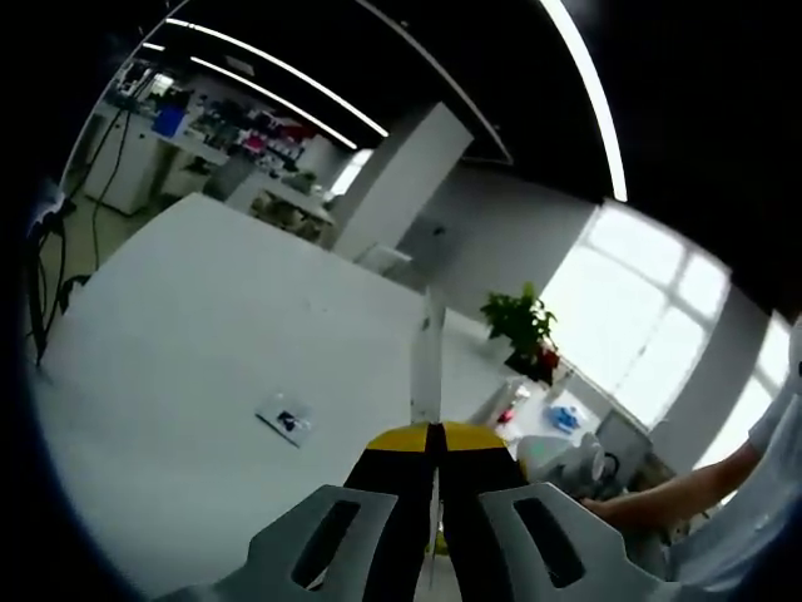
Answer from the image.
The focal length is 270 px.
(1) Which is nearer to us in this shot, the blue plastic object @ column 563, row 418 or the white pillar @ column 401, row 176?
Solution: The blue plastic object.
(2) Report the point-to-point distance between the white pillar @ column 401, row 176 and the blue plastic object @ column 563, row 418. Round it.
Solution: 103 inches.
